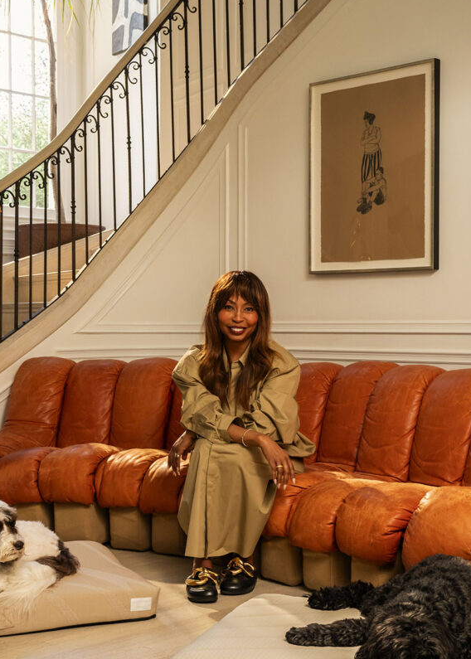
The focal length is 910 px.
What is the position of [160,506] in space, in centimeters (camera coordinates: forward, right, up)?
(414, -34, -81)

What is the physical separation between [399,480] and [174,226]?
2.32m

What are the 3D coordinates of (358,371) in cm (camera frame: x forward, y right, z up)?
(436, 59, -20)

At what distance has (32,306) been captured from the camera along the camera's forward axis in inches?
239

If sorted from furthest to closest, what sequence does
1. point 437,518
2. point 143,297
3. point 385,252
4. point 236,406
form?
point 143,297
point 385,252
point 236,406
point 437,518

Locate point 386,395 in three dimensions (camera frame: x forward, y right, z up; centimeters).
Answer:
(412, 68, -30)

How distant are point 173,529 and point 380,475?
3.26 feet

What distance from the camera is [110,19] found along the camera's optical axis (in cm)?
827

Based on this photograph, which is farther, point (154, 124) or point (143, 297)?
point (154, 124)

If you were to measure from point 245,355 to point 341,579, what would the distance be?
1006mm

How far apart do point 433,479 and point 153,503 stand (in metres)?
1.26

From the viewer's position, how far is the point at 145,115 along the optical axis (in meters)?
7.70

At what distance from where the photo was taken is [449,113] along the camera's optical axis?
4528 millimetres

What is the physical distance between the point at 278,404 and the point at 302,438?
1.00ft

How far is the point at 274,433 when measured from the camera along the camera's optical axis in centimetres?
376

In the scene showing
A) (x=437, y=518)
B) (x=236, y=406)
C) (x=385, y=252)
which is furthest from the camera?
(x=385, y=252)

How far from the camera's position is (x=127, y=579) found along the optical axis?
11.1 ft

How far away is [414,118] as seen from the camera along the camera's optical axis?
15.1 feet

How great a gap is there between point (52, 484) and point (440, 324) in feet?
6.78

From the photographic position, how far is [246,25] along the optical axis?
700 cm

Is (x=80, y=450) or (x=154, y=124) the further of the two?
(x=154, y=124)

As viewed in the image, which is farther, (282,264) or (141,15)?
(141,15)

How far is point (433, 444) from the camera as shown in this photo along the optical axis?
3.89 metres
